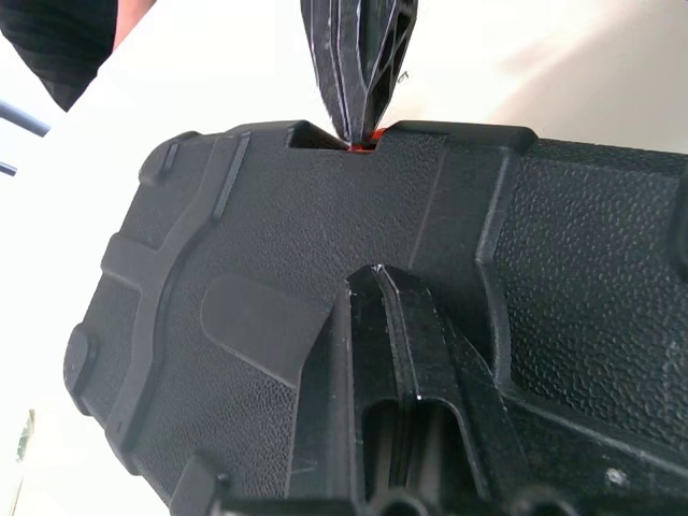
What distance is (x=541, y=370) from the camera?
0.282 ft

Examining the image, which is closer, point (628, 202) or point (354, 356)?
point (354, 356)

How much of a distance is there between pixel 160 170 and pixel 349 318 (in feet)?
0.523

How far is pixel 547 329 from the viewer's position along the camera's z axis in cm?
8.7

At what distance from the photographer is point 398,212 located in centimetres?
11.0

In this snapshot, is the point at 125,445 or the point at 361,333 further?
the point at 125,445

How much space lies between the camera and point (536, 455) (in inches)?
3.16

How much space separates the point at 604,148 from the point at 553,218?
0.77 inches

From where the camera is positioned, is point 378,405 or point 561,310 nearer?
point 378,405

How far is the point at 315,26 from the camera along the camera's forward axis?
4.49 inches

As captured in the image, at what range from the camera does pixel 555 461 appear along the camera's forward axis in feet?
0.258

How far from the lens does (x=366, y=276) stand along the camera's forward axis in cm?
8.4

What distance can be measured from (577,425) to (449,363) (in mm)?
35

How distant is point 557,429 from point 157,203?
0.181 meters

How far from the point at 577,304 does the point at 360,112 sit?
2.77 inches

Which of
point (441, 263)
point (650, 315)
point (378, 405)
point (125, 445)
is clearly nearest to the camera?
point (378, 405)

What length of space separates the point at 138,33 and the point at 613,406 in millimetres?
475

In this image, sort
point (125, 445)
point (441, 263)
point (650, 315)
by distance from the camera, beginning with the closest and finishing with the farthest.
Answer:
point (650, 315), point (441, 263), point (125, 445)

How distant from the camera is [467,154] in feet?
0.343

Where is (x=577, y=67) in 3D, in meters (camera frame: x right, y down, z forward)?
(0.083, -0.068, 0.150)

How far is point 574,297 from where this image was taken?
86 mm

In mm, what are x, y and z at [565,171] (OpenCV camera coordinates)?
(49, -19, 94)

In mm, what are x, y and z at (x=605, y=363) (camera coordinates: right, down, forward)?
(50, 20, 80)
